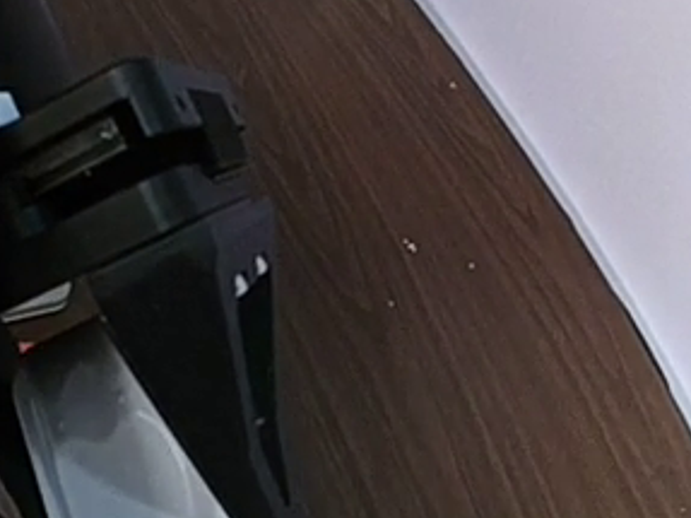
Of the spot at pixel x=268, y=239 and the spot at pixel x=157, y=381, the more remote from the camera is the spot at pixel x=268, y=239.
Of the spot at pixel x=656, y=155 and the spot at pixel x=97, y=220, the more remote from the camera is the spot at pixel x=656, y=155.
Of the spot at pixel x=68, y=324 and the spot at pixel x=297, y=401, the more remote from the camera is the spot at pixel x=297, y=401.
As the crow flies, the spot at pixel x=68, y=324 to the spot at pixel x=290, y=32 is 54.7 cm.
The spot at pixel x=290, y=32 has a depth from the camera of 67.2 cm.
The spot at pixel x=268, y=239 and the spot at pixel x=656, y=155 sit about 52.8 cm from each other.
